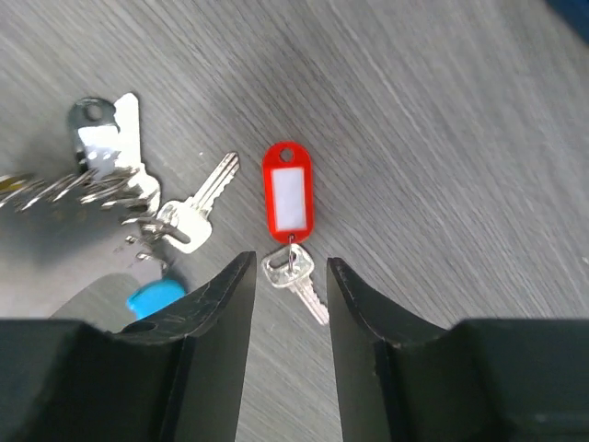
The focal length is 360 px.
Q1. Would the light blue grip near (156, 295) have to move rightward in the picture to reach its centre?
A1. yes

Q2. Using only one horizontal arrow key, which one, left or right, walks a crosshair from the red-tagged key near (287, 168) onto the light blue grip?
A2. left

